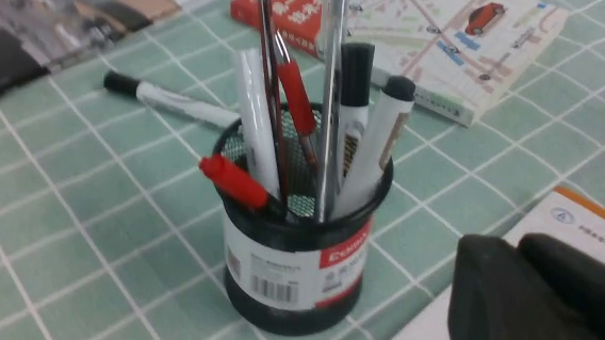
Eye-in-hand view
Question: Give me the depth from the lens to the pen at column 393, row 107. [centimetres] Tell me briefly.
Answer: Its depth is about 25.8cm.

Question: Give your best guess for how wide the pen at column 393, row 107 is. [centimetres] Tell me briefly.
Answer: About 1.4cm, judging by the image.

